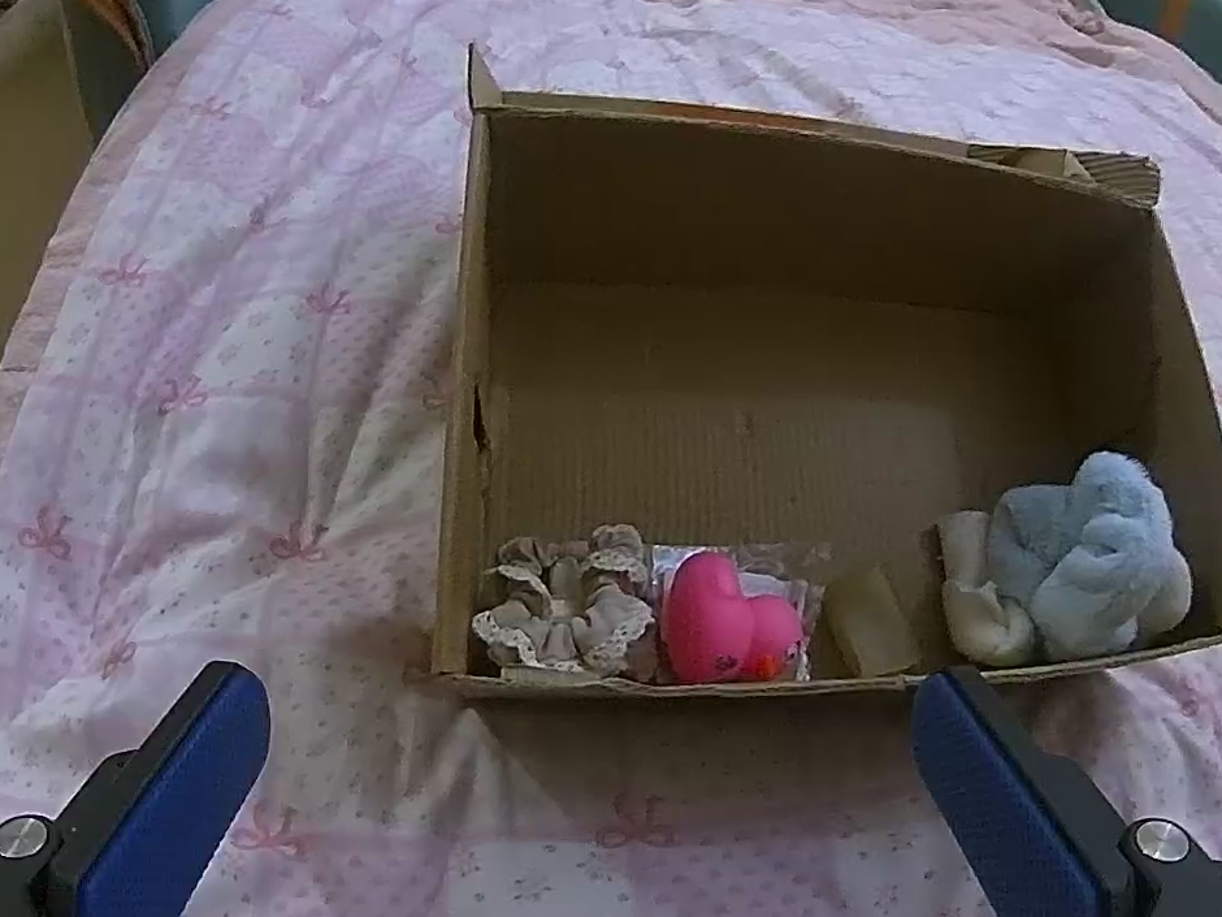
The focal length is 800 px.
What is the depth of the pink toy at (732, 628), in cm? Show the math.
Actual size ≈ 4.0 cm
Endpoints: (732, 561), (732, 680)
Size in pixels = 680 - 561 = 119 px
Depth = focal length × actual size / size in pixels = 800 × 4.0 / 119 = 26.9 cm
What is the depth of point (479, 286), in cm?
25.6
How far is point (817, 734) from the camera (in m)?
0.270
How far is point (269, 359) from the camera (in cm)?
35.1
